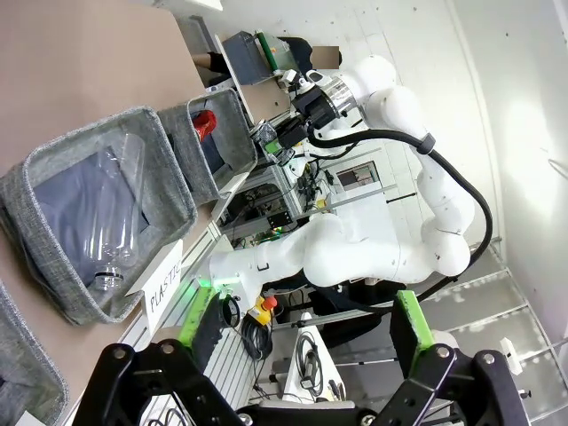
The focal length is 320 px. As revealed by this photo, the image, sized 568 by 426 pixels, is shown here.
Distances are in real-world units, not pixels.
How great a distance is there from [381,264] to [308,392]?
0.57 m

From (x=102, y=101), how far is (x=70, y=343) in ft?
1.36

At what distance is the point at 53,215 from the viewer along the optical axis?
359 millimetres

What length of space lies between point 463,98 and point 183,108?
10.486 ft

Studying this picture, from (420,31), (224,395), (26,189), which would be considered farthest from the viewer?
(420,31)

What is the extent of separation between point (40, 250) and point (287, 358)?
3.249 feet

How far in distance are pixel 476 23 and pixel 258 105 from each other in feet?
7.17

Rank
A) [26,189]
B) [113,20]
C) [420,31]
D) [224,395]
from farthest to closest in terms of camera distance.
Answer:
[420,31] > [224,395] > [113,20] > [26,189]

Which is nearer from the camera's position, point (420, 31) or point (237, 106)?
point (237, 106)

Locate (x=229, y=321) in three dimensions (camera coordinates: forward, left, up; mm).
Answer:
(791, 140, -267)

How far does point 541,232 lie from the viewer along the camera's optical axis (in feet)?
7.21

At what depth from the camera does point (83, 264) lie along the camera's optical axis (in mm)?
388

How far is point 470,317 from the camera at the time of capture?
2683mm

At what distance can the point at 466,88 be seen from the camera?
2.76 meters

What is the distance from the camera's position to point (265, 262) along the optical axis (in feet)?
2.86

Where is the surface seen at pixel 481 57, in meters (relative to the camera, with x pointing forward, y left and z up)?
(2.341, -1.844, 1.499)

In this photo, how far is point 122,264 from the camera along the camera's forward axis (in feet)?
1.48

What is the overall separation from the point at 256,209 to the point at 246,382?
153.2 cm

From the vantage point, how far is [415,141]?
1.904ft

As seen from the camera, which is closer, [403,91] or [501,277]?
[403,91]

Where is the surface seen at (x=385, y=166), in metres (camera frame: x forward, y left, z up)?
(3.243, -1.068, 0.540)

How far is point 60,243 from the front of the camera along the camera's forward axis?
1.181 feet
